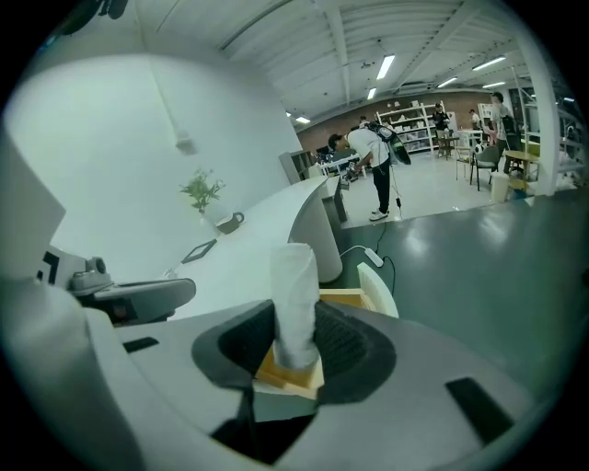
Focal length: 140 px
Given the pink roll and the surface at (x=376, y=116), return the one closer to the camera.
I can't spot any pink roll.
